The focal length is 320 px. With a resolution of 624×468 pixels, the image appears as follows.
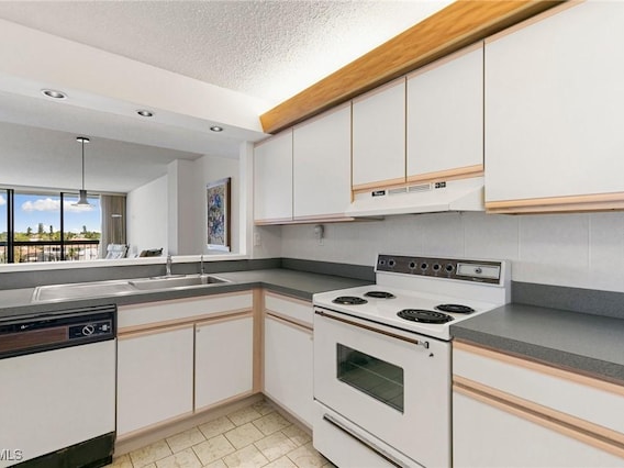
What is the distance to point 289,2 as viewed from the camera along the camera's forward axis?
1.45 meters

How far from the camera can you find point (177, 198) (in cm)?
491

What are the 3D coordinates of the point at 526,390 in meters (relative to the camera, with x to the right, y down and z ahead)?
(0.66, 0.49, 1.01)

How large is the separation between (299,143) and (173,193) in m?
3.51

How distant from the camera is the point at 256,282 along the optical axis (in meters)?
2.18

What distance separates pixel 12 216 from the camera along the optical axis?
282 inches

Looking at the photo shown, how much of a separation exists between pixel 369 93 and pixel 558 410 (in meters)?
1.63

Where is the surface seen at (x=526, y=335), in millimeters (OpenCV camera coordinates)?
(702, 334, 1071)

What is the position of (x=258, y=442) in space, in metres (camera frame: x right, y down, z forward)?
(-0.32, 1.23, 1.85)

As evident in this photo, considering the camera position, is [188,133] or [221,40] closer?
[221,40]

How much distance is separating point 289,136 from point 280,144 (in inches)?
4.8

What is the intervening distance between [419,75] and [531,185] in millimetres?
760

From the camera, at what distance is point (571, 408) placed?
0.93 metres

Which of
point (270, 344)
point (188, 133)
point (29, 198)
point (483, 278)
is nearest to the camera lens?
point (483, 278)

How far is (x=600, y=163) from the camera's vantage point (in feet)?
3.58

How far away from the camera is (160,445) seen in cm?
182

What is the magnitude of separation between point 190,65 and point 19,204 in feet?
27.1

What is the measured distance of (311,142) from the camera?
2231mm

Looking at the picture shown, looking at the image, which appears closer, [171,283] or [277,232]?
[171,283]

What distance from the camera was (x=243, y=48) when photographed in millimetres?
1795

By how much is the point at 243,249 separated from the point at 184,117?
1.19m

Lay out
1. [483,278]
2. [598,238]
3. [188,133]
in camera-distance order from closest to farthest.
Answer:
[598,238]
[483,278]
[188,133]

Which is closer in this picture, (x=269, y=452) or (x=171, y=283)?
(x=269, y=452)
